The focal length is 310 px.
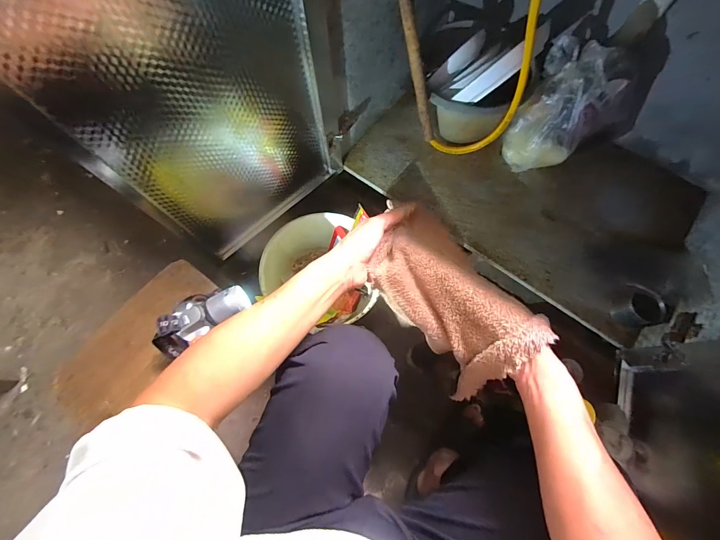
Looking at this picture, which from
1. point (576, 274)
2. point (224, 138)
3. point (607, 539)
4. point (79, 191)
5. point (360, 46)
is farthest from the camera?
point (79, 191)

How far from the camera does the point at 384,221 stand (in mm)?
388

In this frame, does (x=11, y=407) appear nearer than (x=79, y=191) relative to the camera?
Yes

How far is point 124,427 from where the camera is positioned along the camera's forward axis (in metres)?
0.251

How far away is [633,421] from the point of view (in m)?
0.623

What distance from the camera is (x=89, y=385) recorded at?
20.85 inches

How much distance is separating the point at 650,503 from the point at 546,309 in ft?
1.294

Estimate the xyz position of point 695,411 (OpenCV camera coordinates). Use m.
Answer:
(0.605, 0.256, 0.567)

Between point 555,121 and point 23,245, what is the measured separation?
4.738 feet

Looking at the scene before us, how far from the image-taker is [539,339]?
34.0 cm

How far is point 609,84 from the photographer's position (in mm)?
624

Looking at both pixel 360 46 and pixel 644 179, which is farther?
pixel 644 179

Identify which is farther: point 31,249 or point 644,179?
point 31,249

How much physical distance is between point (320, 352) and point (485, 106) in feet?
2.139

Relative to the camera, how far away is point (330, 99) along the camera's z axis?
63.0 cm

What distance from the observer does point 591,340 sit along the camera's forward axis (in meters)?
0.733

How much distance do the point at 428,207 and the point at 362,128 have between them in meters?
0.268

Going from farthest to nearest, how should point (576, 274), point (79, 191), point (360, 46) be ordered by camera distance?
1. point (79, 191)
2. point (576, 274)
3. point (360, 46)

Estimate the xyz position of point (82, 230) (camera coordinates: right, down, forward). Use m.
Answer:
(-0.801, -0.115, 0.907)

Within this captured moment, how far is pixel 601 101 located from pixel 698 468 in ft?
2.291

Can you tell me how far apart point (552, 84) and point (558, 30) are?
0.123 m

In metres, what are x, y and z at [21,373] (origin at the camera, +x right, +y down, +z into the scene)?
(-0.810, 0.249, 0.752)

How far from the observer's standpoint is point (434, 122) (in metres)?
0.759
